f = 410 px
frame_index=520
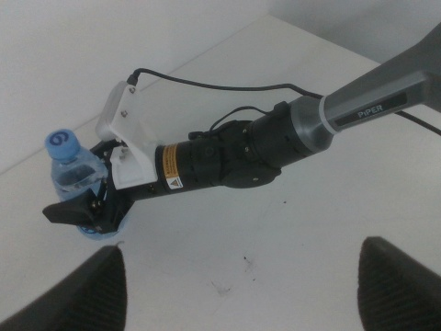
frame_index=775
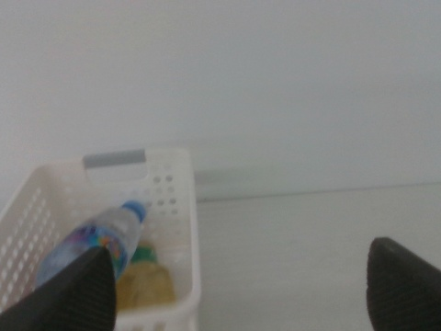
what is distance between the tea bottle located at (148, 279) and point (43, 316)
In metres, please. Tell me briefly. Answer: I'd say 0.369 m.
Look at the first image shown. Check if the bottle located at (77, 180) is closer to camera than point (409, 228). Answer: Yes
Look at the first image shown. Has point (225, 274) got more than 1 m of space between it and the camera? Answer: No
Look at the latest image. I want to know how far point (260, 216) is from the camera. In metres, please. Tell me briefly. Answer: 0.605 m, roughly.
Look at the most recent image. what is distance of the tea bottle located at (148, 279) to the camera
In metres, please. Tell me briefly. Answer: Roughly 0.436 m from the viewpoint.
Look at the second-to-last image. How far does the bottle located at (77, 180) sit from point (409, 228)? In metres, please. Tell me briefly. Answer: ~0.416 m
